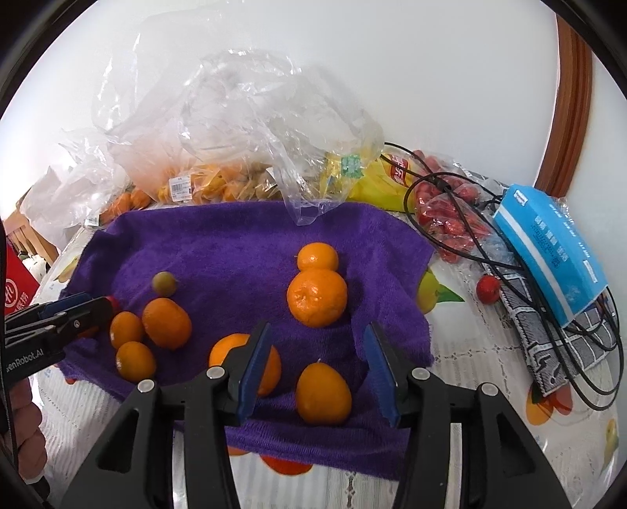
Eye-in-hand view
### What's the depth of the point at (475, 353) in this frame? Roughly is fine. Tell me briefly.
Looks like 15 centimetres.

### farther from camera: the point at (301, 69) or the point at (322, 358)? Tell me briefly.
I think the point at (301, 69).

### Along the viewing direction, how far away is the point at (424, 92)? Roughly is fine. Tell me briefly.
Depth: 27 centimetres.

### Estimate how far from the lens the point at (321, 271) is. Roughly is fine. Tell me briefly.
The depth is 17 centimetres.

